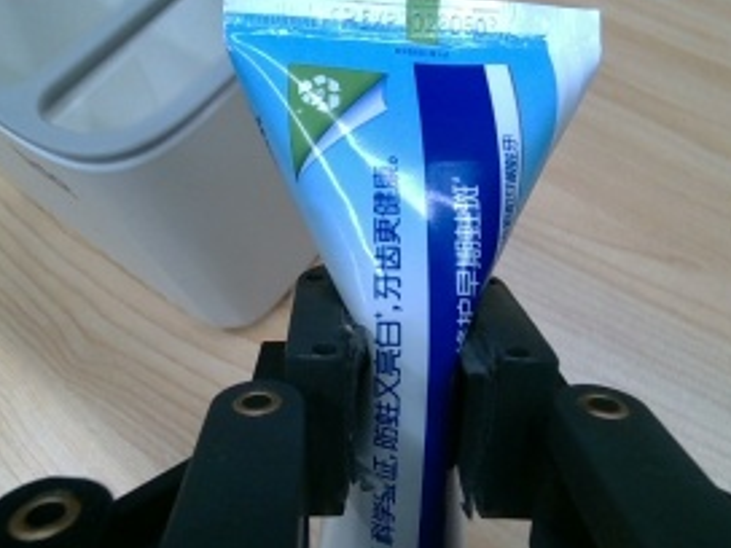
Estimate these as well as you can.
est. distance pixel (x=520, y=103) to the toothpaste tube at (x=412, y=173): 2 centimetres
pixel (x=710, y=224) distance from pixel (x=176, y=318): 22 centimetres
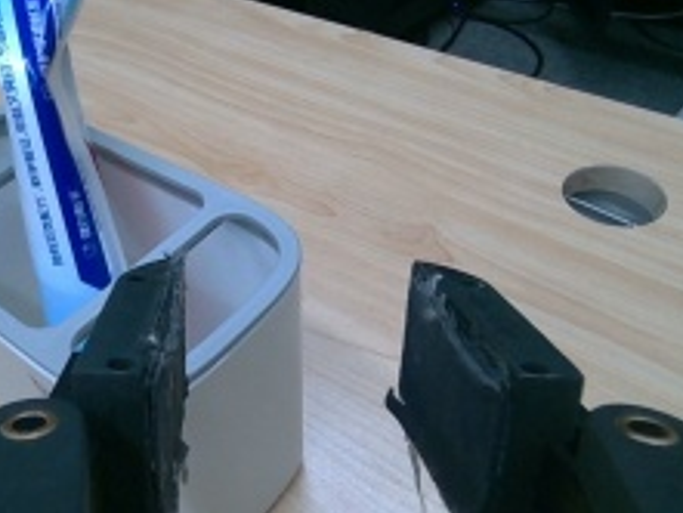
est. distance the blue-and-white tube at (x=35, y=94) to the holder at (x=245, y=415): 11 centimetres
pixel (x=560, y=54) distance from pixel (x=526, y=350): 180 centimetres
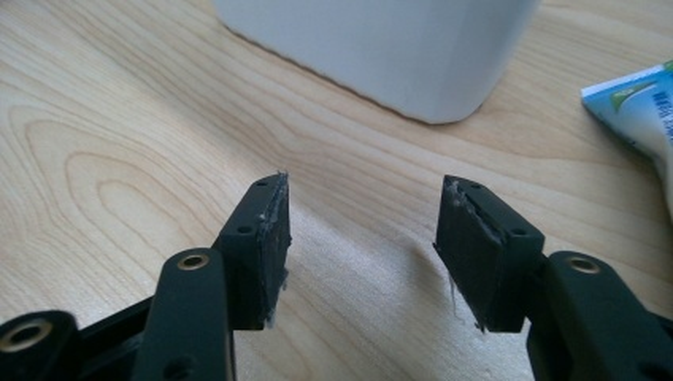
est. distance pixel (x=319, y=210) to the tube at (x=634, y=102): 12 centimetres
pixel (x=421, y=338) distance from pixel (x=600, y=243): 7 centimetres
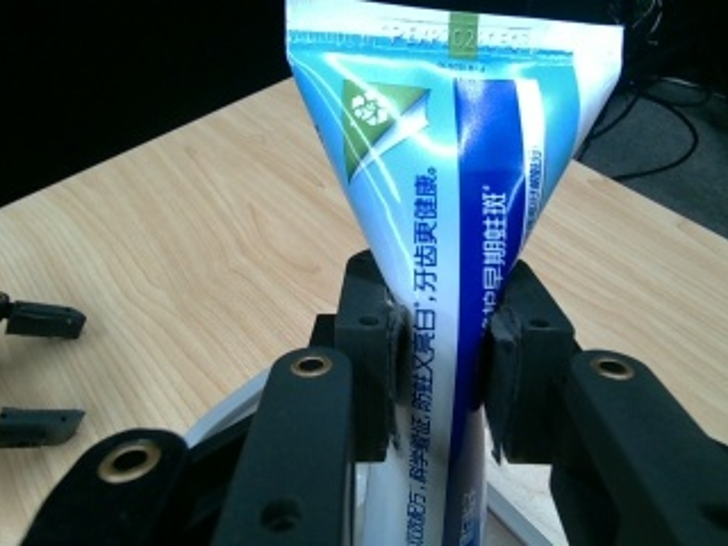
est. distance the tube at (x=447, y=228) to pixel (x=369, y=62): 3 centimetres
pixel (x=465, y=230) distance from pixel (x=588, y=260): 29 centimetres
